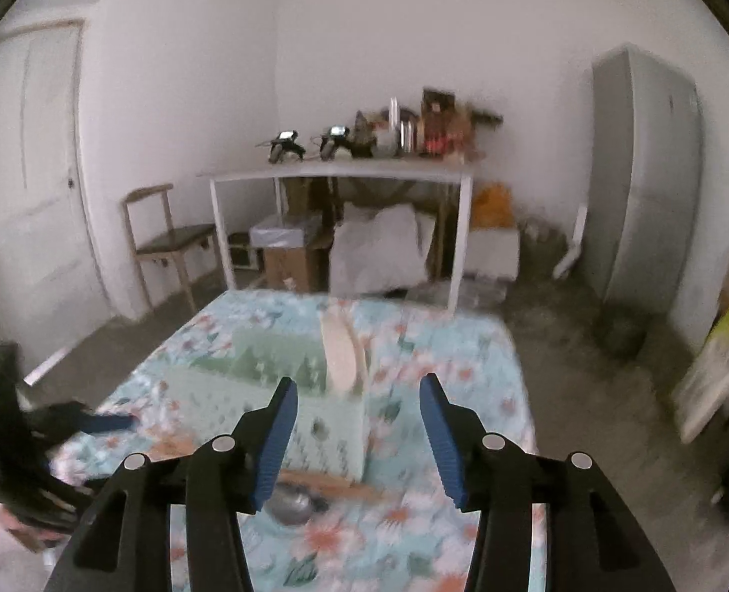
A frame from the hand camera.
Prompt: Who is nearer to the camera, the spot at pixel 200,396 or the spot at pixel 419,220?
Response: the spot at pixel 200,396

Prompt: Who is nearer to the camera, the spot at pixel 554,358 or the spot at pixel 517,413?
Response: the spot at pixel 517,413

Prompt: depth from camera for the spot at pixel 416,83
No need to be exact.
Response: roughly 1.9 meters

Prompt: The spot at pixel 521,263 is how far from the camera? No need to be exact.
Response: roughly 1.9 meters

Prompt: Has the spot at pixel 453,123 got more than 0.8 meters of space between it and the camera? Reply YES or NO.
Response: YES

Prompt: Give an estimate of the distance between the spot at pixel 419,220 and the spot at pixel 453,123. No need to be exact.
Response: roughly 0.7 meters

